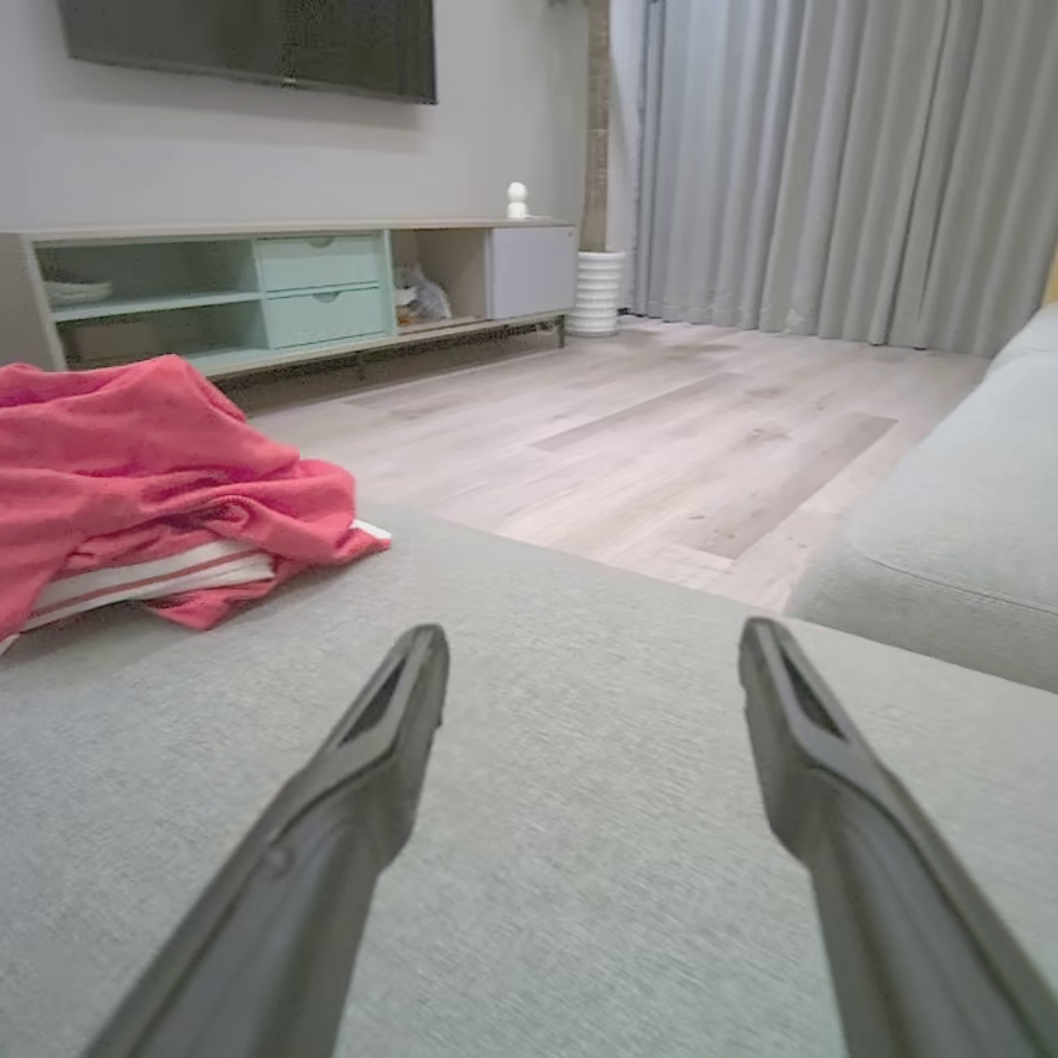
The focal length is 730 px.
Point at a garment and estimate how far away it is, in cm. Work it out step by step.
Position in the image: (88, 472)
Edge pixels: (103, 370), (124, 598)
Apparent span = √((124 − 103)² + (598 − 370)²) = 229 px
Real span ≈ 11.1 cm
Distance = focal length × real span / apparent span = 730 × 11.1 / 229 = 35.4 cm
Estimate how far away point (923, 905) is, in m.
0.065
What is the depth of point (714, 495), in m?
1.603
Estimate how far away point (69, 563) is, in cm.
33.1
